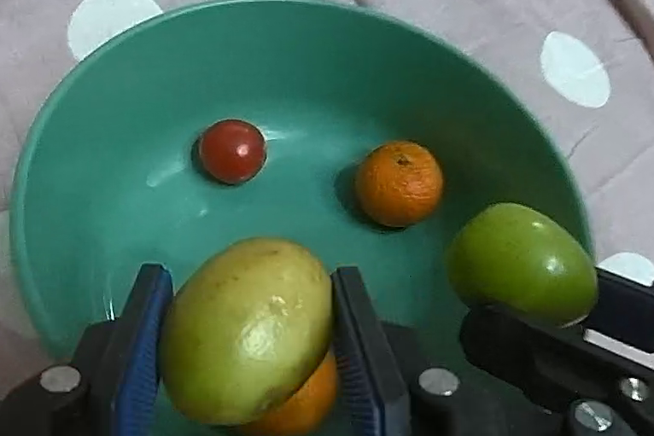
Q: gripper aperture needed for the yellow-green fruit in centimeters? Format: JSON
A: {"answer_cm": 3.3}
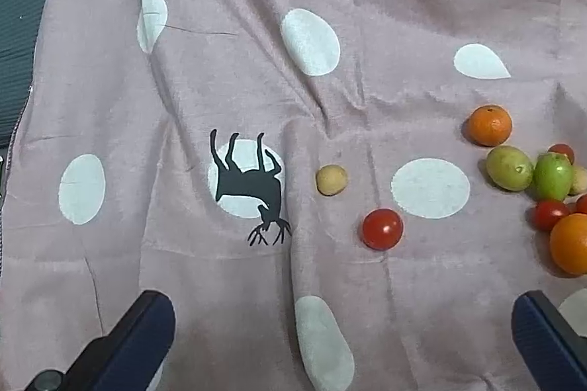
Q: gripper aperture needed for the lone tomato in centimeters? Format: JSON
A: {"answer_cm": 3.2}
